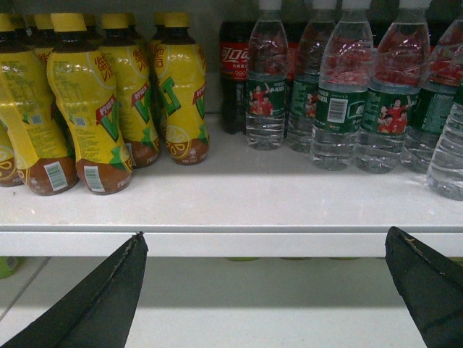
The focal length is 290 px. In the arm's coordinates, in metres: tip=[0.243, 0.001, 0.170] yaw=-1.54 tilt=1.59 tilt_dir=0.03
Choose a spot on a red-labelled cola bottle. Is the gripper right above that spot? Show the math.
Red-labelled cola bottle: at (236, 28)
Spot straight below the gripper: below the picture
Error right in the picture ≈ -0.005 m
Error up in the picture ≈ 0.435 m
Picture right, in the arm's axes = (cos(yaw), sin(yaw)) = (cos(-1.54), sin(-1.54)) = (0.031, -1.000)
Picture up, in the arm's axes = (-sin(yaw), cos(yaw)) = (1.000, 0.031)
Move = error right · picture right + error up · picture up = -0.005 · (0.031, -1.000) + 0.435 · (1.000, 0.031) = (0.435, 0.018) m
Goal = tip + move = (0.243, 0.001) + (0.435, 0.018) = (0.678, 0.019) m
Length of the move = √(0.435² + 0.018²) = 0.435 m
Lined up (within 0.02 m)? 0.435 ≥ 0.02, so no
